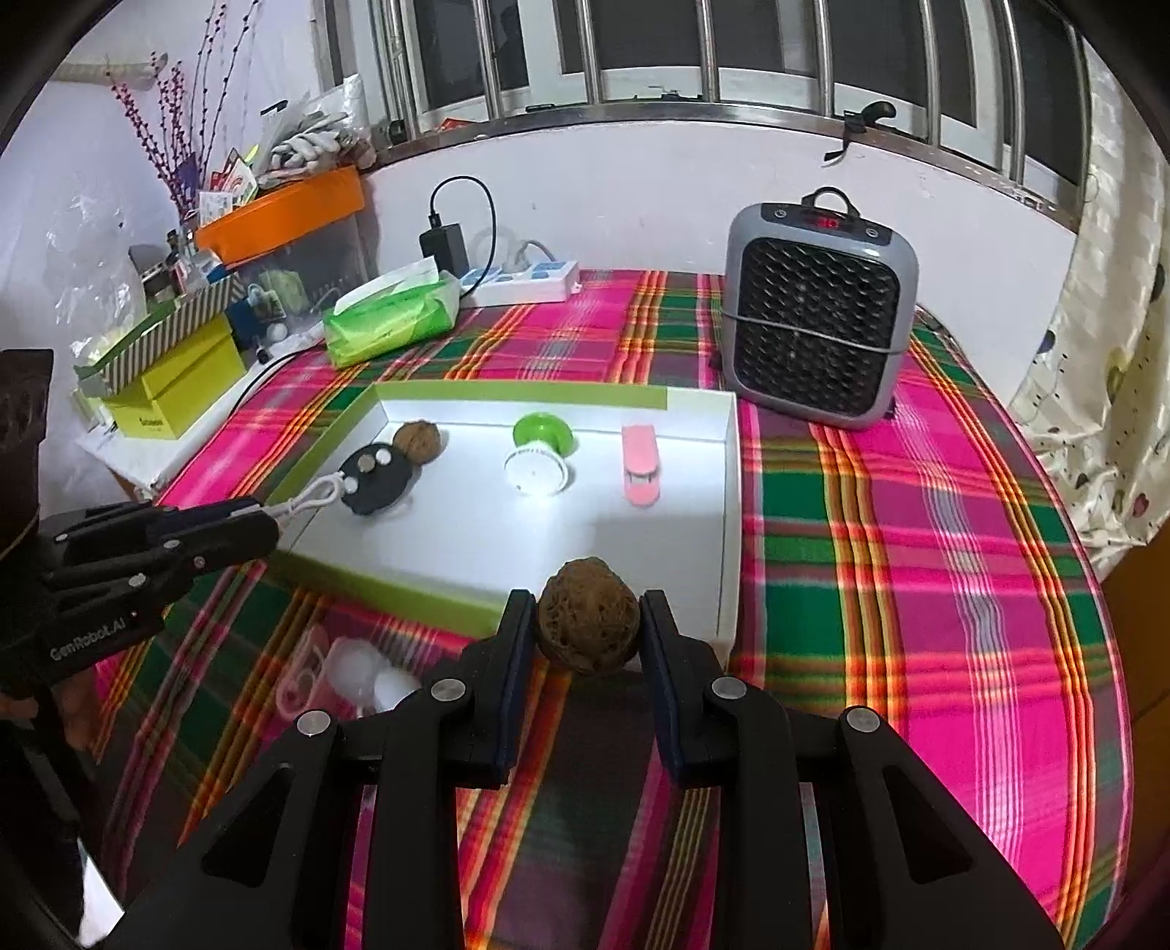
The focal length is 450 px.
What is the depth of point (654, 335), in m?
0.368
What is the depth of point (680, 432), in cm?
25.4
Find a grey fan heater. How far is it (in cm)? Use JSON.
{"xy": [823, 285], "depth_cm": 20.0}
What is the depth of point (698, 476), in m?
0.236
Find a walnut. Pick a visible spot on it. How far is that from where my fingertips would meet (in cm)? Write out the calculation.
Where the fingertips would meet: pixel (585, 614), depth ≈ 12.9 cm
Walnut: pixel (586, 605), depth ≈ 10.3 cm
Ahead = object depth - fingertip depth = 10.3 - 12.9 = -2.6 cm
Right of the fingertips ≈ 0.0 cm
Down from the fingertips ≈ -0.9 cm
Distance = √(ahead² + right² + down²) = √((-2.6)² + 0.0² + (-0.9)²) = 2.8 cm
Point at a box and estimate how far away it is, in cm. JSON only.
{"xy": [440, 559], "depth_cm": 21.5}
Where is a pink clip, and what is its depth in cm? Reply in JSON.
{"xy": [640, 446], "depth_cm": 22.3}
